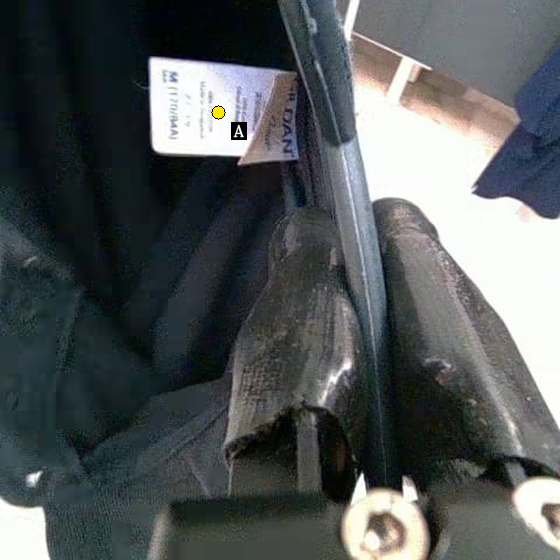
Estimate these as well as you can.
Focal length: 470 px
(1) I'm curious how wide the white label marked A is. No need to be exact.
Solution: 2 cm
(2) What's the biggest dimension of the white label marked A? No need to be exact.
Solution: 3 cm
